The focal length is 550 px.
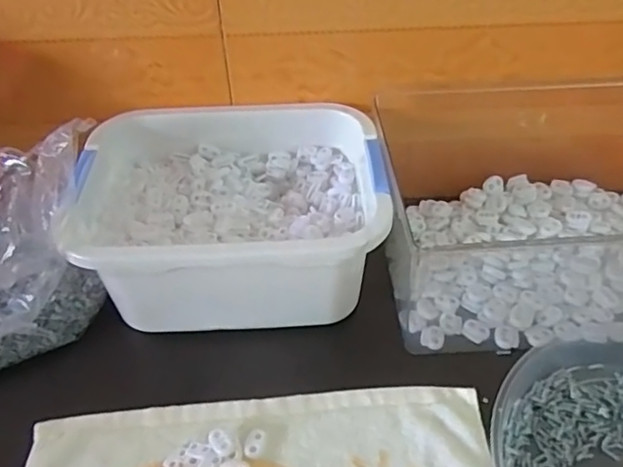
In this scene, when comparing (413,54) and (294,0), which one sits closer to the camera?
(294,0)

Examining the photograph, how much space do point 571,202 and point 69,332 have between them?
48.3 centimetres

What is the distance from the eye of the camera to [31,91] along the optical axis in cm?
61.0

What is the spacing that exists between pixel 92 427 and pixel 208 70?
1.038 ft

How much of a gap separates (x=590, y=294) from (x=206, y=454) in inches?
13.83

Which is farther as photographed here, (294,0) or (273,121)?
(273,121)

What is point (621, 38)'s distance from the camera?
495mm

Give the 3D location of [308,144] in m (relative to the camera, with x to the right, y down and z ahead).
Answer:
(-0.002, -0.086, 0.537)

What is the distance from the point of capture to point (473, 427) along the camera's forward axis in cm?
41.5

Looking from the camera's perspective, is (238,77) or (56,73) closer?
(238,77)

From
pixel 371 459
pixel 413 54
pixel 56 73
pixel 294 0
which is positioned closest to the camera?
pixel 371 459

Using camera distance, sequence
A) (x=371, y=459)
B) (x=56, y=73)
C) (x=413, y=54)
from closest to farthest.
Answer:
(x=371, y=459) < (x=413, y=54) < (x=56, y=73)

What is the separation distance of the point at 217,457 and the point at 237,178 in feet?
0.81

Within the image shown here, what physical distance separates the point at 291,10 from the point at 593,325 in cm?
37.0

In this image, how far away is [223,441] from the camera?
15.78 inches

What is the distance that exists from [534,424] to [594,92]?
0.32m

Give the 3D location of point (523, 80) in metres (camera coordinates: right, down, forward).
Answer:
(0.197, -0.143, 0.517)

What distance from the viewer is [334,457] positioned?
0.40 meters

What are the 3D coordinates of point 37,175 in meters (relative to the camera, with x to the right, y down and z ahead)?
(-0.220, -0.046, 0.444)

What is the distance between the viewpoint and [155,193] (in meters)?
0.49

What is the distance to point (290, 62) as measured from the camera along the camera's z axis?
49.2cm

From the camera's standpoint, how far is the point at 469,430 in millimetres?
411

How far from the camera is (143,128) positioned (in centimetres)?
51.1
